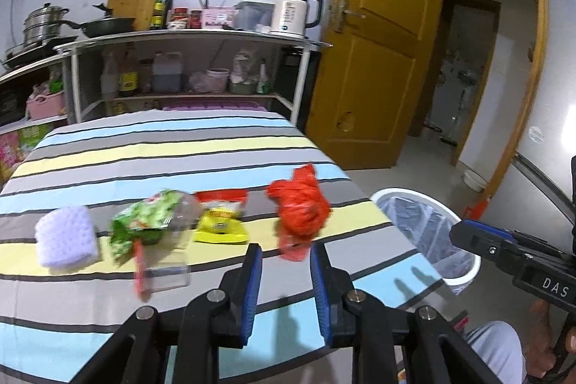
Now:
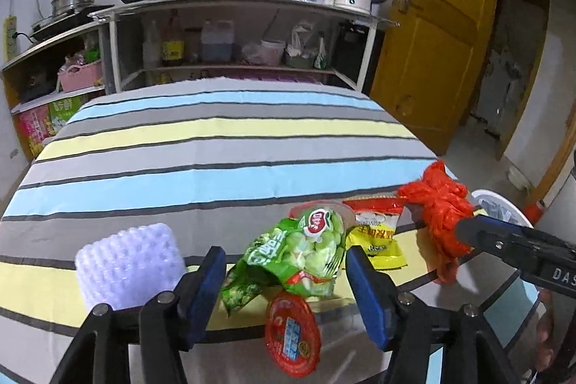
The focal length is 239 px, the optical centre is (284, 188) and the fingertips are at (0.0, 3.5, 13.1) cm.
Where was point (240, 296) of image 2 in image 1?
[121, 247]
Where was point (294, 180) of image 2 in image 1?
[180, 185]
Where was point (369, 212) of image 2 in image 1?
[216, 200]
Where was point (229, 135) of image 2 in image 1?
[146, 156]
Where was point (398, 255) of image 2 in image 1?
[244, 233]
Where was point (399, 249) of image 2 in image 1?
[245, 229]
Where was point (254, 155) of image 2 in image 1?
[159, 169]
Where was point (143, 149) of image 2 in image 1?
[86, 168]
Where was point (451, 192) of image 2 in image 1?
[301, 183]
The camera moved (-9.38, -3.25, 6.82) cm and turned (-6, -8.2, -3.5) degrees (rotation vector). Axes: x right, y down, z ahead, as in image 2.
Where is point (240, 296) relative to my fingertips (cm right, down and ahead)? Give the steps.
Match in image 1: (121, 247)
Lens distortion: large, but it has little effect on this depth
Corrected for the turn = (121, 247) rotated by (6, 8.2, 3.5) degrees = (167, 209)
Shift in y = 209 - 296 = -87 px
Pixels from centre = 209 - 188 = 21 px
Depth = (focal length × move down - pixels from centre × move ahead) / shift = (239 × (-3.25) - 21 × 6.82) / (-87) = (-776.75 - 143.22) / (-87) = -919.97 / (-87) = 10.6 cm
Right of the camera ≈ -2.1 cm
Down from the camera ≈ 5.2 cm
Offset = (right, down, depth) - fingertips = (-2.1, 5.2, 10.6) - (0.0, 3.5, 13.1) = (-2.1, 1.7, -2.5) cm
Between the fingers? maybe
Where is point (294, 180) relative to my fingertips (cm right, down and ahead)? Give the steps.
Match in image 1: (180, 185)
Lens distortion: too large to triangulate
Depth ≈ 22.0 cm
Right of the camera = (x - centre x) × depth / focal length = (294 - 284) × 22.0 / 239 = 0.9 cm
Down from the camera = (y - centre y) × depth / focal length = (180 - 188) × 22.0 / 239 = -0.7 cm
Offset = (right, down, depth) - fingertips = (0.9, -0.7, 22.0) - (0.0, 3.5, 13.1) = (0.9, -4.2, 8.9) cm
Between the fingers? no
